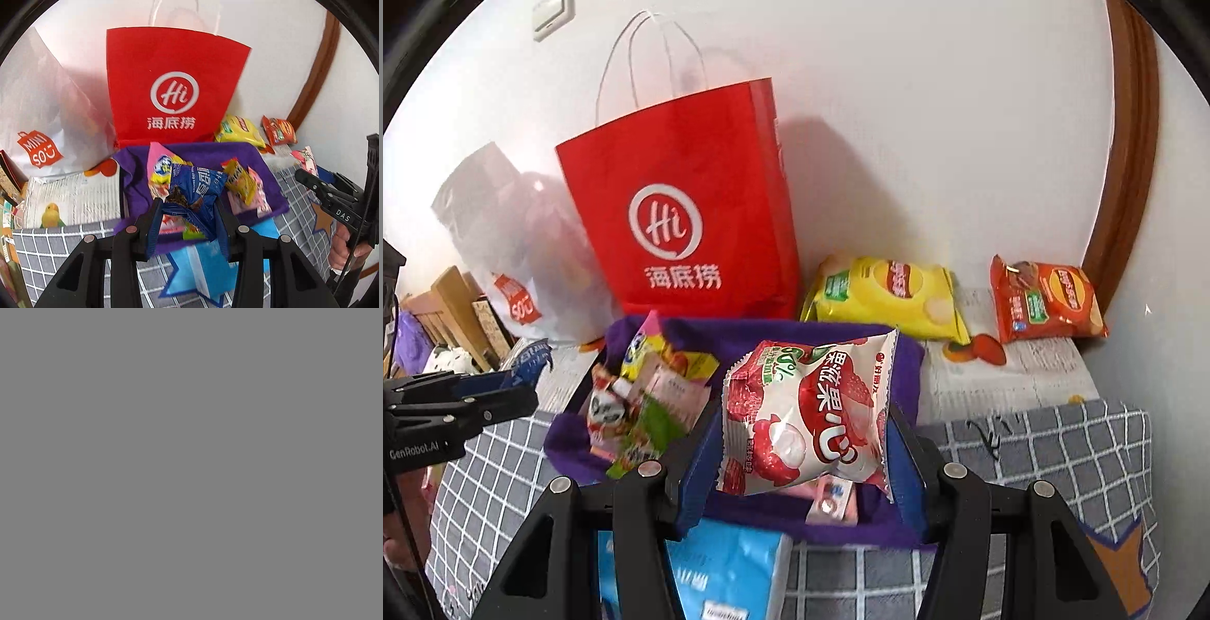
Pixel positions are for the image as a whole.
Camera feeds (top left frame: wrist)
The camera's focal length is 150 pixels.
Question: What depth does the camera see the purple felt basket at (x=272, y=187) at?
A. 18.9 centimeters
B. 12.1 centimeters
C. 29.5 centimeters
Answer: C

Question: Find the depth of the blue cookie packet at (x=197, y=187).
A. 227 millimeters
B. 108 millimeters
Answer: B

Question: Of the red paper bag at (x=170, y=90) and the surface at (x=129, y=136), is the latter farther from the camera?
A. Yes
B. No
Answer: A

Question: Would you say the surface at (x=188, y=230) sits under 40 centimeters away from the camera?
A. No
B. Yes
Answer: B

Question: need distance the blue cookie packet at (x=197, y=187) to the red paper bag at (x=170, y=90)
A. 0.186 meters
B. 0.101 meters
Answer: A

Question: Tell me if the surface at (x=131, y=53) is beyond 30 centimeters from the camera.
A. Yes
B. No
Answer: B

